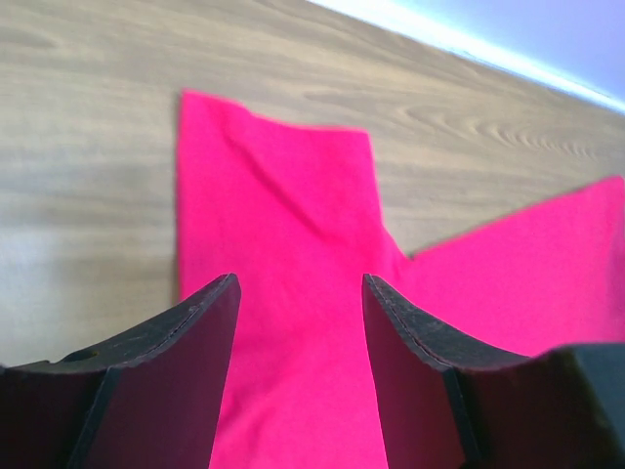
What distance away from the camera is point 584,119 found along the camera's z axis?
1.565 ft

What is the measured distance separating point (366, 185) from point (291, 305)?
0.11 m

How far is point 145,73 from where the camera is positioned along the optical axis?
21.8 centimetres

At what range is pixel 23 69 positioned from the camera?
0.19 m

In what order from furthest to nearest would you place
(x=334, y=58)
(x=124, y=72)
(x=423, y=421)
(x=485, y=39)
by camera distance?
(x=485, y=39) > (x=334, y=58) > (x=124, y=72) > (x=423, y=421)

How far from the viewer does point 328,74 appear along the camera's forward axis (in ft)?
0.93

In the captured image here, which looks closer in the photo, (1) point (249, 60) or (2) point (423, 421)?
(2) point (423, 421)

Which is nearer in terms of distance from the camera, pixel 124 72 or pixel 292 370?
pixel 124 72

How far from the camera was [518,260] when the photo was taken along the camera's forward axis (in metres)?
0.40

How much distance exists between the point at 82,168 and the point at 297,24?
0.567ft

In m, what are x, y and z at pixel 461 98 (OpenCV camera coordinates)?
(0.138, -0.133, 0.358)

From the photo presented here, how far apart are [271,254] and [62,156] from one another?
13.0 centimetres

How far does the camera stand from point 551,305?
0.43 metres

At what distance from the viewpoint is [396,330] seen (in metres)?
0.09

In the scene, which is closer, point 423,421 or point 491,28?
point 423,421

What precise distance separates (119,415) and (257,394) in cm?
20.0

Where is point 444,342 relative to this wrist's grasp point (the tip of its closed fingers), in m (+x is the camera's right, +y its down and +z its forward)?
(0.033, 0.005, -0.069)

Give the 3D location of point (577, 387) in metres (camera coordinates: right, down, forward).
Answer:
(0.023, 0.013, 0.033)

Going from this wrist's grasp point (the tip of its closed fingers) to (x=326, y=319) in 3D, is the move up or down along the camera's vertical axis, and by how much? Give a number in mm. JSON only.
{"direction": "down", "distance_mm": 41}

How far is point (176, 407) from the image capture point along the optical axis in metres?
0.08

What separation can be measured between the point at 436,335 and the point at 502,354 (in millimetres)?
16

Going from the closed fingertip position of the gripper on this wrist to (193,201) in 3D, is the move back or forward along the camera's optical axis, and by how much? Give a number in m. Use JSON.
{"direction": "forward", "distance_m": 0.083}

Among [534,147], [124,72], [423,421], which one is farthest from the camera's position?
[534,147]

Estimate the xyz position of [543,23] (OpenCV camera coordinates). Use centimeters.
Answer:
(21.1, -19.9, 34.9)

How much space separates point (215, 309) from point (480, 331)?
0.32m

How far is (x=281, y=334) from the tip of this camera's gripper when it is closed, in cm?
12.0

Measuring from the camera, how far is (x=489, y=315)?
1.228 feet
